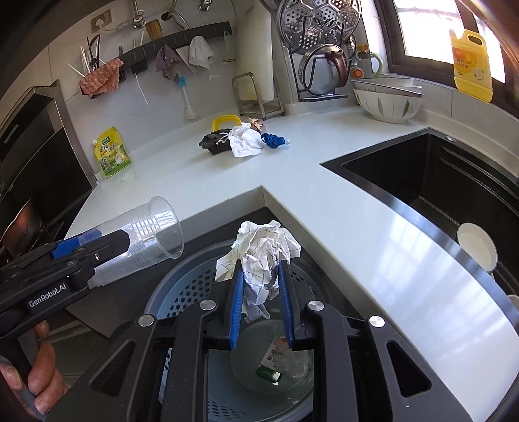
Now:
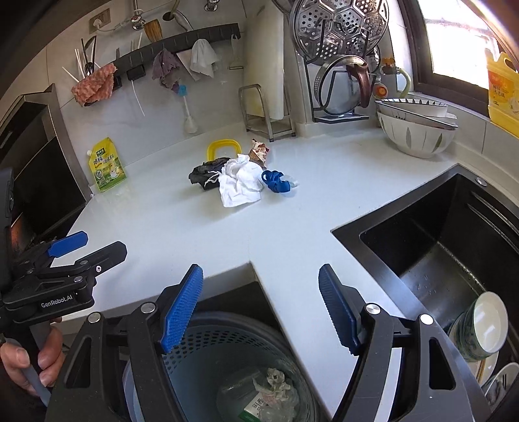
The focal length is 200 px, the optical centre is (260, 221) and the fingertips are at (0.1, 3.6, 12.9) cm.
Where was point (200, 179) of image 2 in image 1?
[210, 144]
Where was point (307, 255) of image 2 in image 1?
[304, 178]
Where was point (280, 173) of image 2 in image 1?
[275, 135]
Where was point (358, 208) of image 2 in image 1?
[340, 152]
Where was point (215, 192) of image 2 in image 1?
[222, 154]
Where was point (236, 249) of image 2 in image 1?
[247, 182]
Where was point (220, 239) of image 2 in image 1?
[233, 178]
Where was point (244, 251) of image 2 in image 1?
[254, 182]
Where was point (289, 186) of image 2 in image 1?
[284, 141]
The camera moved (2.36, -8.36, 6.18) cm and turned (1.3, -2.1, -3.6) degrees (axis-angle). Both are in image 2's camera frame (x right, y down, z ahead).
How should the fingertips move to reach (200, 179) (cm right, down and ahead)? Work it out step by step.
Same point in image 1: (210, 144)
Lens distortion: too large to triangulate
Depth by eye ≈ 33.1 cm
Right of the camera ≈ -10.4 cm
Down from the camera ≈ -7.3 cm
From the fingertips = (right, down, depth) - fingertips = (-10.4, -7.3, 33.1) - (0.1, 3.6, 12.9) = (-10.5, -10.9, 20.2) cm
Between the fingers? no
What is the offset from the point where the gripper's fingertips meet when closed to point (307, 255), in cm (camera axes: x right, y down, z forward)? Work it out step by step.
Same point in image 1: (304, 178)
Lens distortion: small
Without the rotation = (304, 178) rotated by (-1.3, 2.1, 3.6) degrees = (314, 185)
Parallax in y = 185 - 255 = -70 px
Pixels from centre = 185 - 221 = -36 px
Depth = (focal length × move down - pixels from centre × move ahead) / parallax = (200 × (-8.36) - (-36) × 6.18) / (-70) = (-1672 - (-222.48)) / (-70) = -1449.52 / (-70) = 20.7 cm
Right of the camera ≈ 5.0 cm
Down from the camera ≈ 3.6 cm
From the fingertips = (right, down, depth) - fingertips = (5.0, 3.6, 20.7) - (0.1, 3.6, 12.9) = (4.9, 0.0, 7.8) cm
Between the fingers? no
